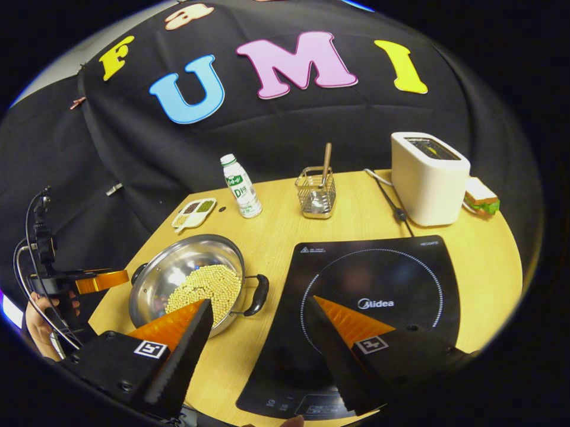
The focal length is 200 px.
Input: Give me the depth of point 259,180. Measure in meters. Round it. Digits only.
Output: 0.83
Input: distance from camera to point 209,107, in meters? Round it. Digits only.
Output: 0.59
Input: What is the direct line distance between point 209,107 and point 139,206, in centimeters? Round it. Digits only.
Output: 61
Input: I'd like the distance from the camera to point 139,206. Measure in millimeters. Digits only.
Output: 725
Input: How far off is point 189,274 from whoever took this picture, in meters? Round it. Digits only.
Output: 0.37
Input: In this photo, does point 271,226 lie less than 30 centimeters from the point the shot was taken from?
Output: No
